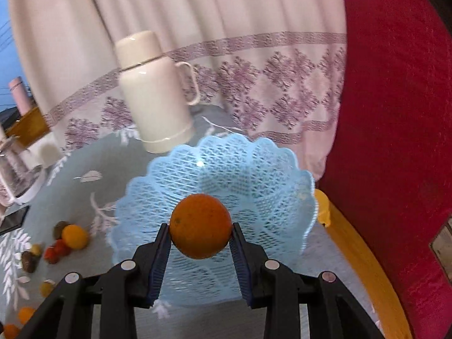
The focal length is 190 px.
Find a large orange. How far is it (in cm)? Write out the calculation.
Pixel: (200, 221)
Opposite edges: (178, 203), (221, 249)
Apparent size = sqrt((221 - 178)^2 + (249 - 203)^2) = 63 px
True size: about 3.7 cm
Depth = focal length * true size / apparent size = 190 * 3.7 / 63 = 11.2 cm
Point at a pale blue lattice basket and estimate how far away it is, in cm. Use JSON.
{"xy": [256, 179], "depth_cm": 23.7}
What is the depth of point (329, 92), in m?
0.636
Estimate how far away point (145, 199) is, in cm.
24.8
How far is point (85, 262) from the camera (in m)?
0.224
